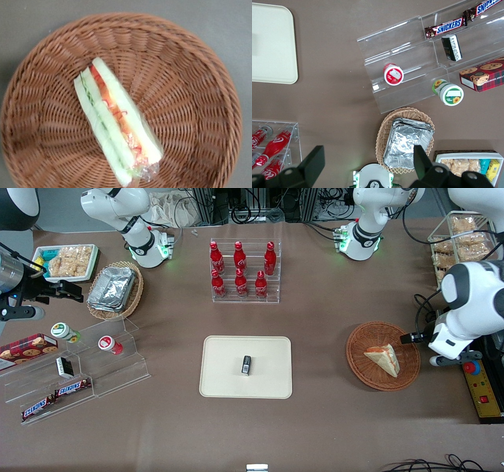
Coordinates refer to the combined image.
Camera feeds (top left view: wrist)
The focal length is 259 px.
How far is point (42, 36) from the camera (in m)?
0.341
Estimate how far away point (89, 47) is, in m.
0.317
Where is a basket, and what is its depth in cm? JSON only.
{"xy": [42, 173], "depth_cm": 36.1}
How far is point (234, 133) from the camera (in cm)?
30.0
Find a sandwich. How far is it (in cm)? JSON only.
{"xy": [116, 121], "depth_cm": 26.2}
